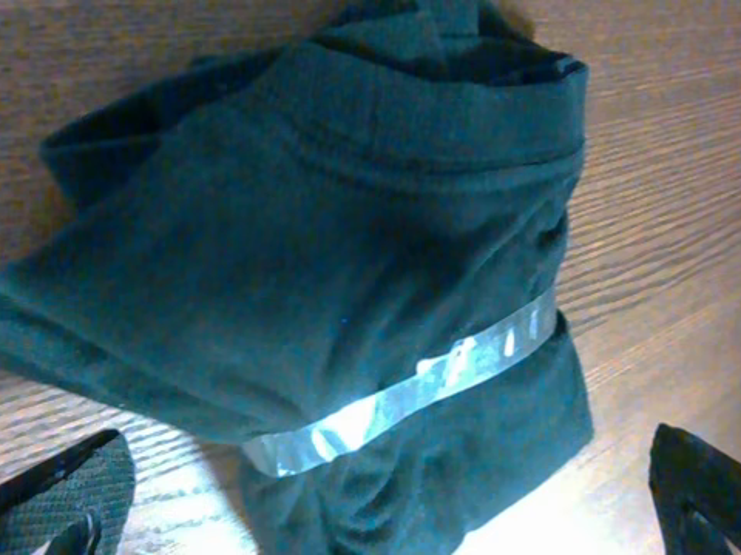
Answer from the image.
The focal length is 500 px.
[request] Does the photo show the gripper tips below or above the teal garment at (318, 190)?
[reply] below
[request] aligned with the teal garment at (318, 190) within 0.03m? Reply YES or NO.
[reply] NO
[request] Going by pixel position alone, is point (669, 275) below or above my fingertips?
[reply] above
